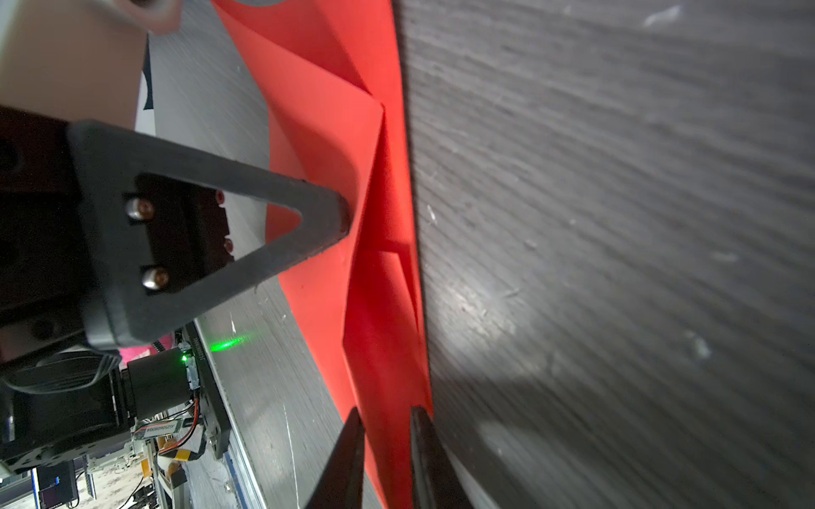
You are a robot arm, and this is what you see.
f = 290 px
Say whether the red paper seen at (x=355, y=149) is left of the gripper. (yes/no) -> Yes.
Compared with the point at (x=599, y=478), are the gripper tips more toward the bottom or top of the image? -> Top.
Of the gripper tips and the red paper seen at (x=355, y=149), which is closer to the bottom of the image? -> The gripper tips.
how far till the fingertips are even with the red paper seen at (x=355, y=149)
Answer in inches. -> 1.6
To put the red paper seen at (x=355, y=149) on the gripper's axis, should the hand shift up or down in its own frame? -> up
